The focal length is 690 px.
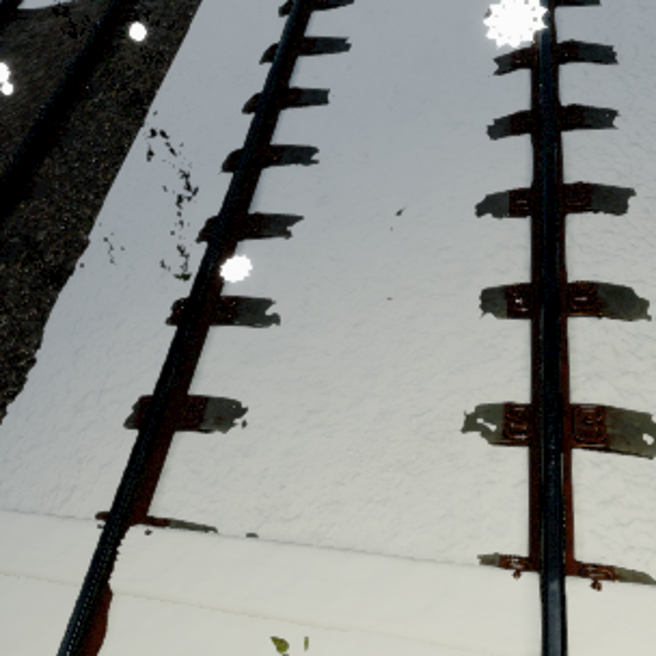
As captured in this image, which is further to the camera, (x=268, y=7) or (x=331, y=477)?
(x=268, y=7)

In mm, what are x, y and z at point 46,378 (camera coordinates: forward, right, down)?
(4600, -1983, 361)

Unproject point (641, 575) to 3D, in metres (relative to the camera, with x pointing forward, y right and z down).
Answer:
(3.01, 1.27, 1.03)

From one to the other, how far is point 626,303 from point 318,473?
187 centimetres

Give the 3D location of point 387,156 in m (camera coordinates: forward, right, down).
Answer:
(5.23, 0.39, -1.23)

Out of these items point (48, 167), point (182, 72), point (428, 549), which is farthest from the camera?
point (182, 72)

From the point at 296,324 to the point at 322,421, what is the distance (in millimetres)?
761

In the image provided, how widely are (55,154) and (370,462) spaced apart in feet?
15.5

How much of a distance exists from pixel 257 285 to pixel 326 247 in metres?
0.54

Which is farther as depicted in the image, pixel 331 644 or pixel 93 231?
pixel 93 231

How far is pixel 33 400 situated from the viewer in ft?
14.8

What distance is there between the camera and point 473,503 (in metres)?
3.34

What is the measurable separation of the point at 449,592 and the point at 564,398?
3.76 feet

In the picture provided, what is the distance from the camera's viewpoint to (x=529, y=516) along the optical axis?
127 inches

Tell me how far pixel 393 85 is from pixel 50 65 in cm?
448

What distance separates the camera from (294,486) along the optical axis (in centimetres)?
360

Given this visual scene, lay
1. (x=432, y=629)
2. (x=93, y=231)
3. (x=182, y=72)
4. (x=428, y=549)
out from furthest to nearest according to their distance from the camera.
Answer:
(x=182, y=72)
(x=93, y=231)
(x=428, y=549)
(x=432, y=629)

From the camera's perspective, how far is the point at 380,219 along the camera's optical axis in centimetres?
480

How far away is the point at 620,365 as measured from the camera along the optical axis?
372 cm

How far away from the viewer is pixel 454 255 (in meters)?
4.41

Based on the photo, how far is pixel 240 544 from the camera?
10.9 ft

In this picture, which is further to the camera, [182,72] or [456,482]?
[182,72]

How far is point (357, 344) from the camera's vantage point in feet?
13.6
